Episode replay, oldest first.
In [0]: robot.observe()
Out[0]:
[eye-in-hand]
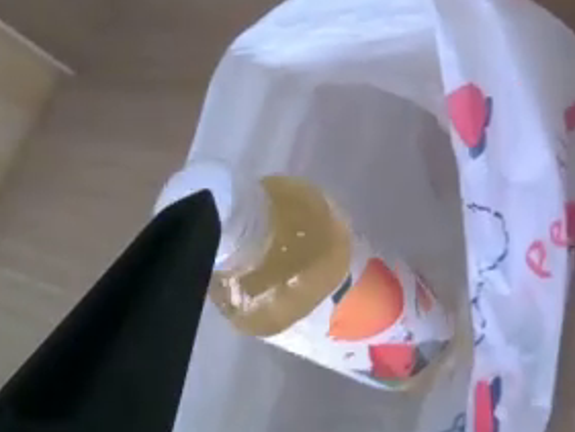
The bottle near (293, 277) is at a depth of 26.0 cm.
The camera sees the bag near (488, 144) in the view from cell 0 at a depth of 27.8 cm.
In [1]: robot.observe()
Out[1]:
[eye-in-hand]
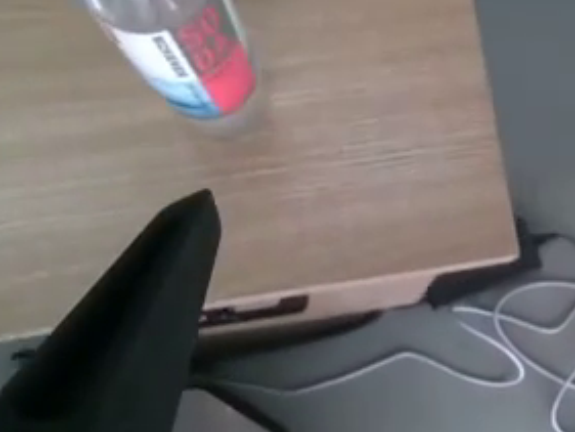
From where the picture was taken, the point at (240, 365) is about 117.6 cm away.
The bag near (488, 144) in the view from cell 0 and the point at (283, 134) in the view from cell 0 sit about 13.4 cm from each other.
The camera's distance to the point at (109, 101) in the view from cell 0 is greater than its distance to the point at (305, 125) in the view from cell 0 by 27.3 cm.
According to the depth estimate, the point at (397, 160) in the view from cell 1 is 43.5 cm from the camera.
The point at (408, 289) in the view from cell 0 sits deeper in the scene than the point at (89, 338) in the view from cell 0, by 22.0 cm.
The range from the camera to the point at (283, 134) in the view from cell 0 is 37.9 cm.
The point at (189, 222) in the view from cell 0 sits 11.9 cm from the camera.
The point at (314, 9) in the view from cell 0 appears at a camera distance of 33.6 cm.
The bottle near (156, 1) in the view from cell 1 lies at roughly 28.3 cm from the camera.
